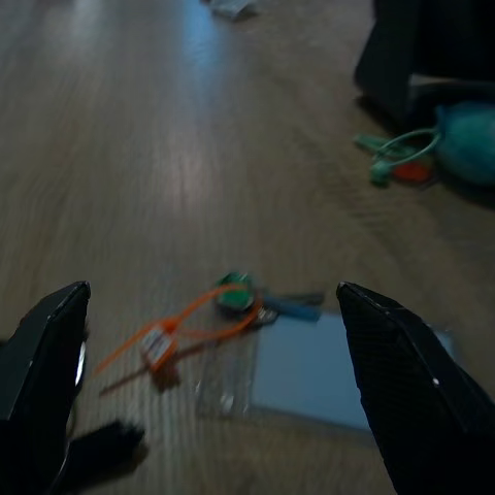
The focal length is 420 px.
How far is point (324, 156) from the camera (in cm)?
30.9
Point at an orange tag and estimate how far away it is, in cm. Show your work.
Position in the image: (157, 344)
Opposite edges: (144, 359), (168, 335)
Span in the image = √((168 - 144)² + (359 - 335)²) = 34 px
Actual span ≈ 1.5 cm
Distance = focal length · actual span / span in the image = 420 · 1.5 / 34 = 18.5 cm
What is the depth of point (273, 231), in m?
0.252
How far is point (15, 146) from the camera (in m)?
0.332
